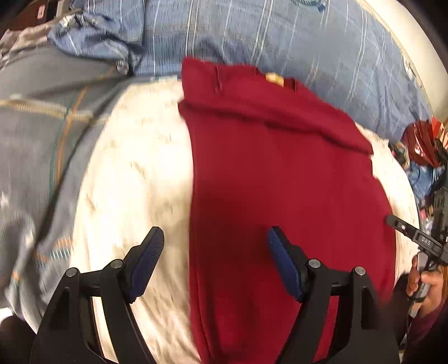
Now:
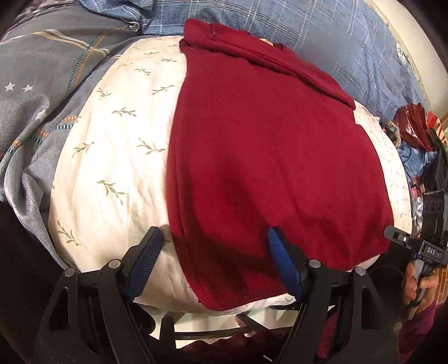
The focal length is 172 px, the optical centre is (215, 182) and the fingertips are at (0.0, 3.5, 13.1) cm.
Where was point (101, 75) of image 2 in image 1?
[87, 157]
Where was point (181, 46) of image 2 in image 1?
[181, 109]
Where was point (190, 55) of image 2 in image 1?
[194, 128]
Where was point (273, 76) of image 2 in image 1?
[292, 141]
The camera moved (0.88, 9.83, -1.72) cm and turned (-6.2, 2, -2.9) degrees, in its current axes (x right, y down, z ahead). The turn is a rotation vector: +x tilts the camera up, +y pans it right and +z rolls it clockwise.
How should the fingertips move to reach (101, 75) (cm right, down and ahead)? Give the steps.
Same point in image 1: (87, 157)
Lens distortion: too large to triangulate
Depth ≈ 16.2 cm
Right of the camera ≈ -15.7 cm
Down from the camera ≈ -14.7 cm
Offset = (right, down, depth) - fingertips = (-15.7, -14.7, 16.2) - (0.0, 3.5, 13.1) = (-15.7, -18.2, 3.1) cm
Would closing now pinch that exact spot? no
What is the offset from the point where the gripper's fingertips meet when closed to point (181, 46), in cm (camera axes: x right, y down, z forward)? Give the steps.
Same point in image 1: (181, 109)
Lens distortion: too large to triangulate
Depth ≈ 20.3 cm
Right of the camera ≈ -5.4 cm
Down from the camera ≈ -21.2 cm
Offset = (right, down, depth) - fingertips = (-5.4, -21.2, 20.3) - (0.0, 3.5, 13.1) = (-5.4, -24.7, 7.2) cm
Would closing now pinch that exact spot? no
